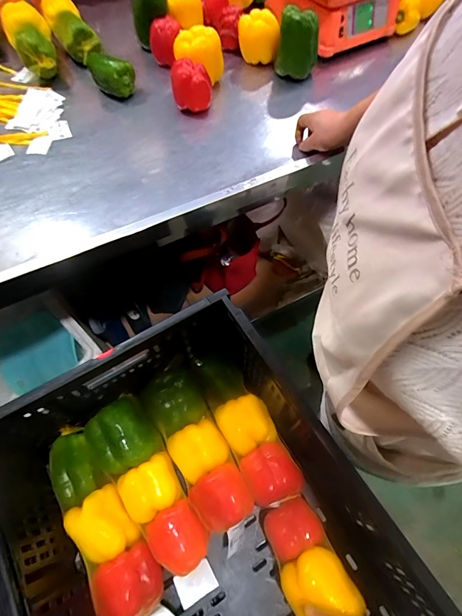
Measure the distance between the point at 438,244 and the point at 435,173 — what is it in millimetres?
43

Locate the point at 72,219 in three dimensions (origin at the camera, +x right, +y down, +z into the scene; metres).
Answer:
(-0.268, -0.150, 0.568)

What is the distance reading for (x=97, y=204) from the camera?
59.3cm

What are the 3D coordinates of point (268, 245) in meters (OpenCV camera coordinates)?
(0.140, -0.230, 1.213)

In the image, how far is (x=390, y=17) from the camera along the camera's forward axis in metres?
0.813

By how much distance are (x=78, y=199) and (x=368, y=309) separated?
1.846ft

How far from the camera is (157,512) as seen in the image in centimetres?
49.7

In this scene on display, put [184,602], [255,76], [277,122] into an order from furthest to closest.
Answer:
[255,76] > [277,122] > [184,602]

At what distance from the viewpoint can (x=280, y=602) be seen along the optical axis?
1.625ft

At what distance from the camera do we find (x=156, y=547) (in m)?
0.476

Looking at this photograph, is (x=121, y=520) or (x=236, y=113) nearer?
(x=121, y=520)

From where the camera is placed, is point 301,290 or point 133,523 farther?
point 301,290

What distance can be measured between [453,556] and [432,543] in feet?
0.220

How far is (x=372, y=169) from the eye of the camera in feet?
0.734

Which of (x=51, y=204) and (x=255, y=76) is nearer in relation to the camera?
(x=51, y=204)

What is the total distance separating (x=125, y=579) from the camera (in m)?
0.445

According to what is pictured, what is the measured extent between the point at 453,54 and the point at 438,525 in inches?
50.71

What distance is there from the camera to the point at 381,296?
202mm

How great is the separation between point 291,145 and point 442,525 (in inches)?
47.42

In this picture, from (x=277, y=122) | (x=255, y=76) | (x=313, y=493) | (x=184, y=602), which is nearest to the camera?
(x=184, y=602)

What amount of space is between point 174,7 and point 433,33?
2.611ft

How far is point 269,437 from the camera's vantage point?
540 millimetres

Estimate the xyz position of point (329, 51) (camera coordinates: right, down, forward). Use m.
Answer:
(0.232, -0.600, 0.779)
